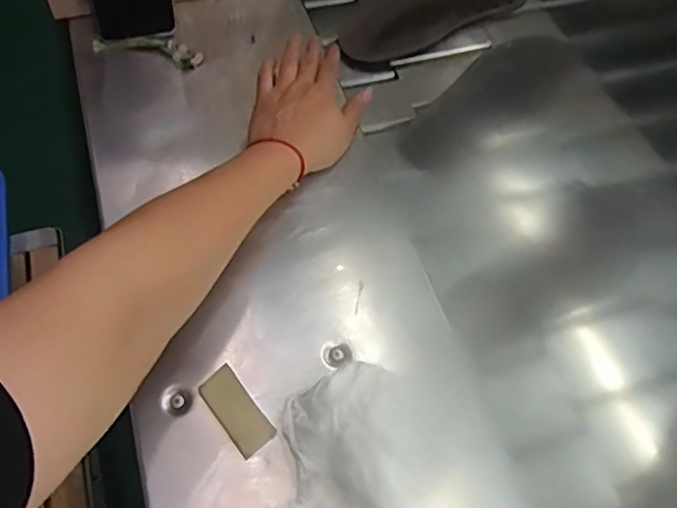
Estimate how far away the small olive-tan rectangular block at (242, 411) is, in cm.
43.5
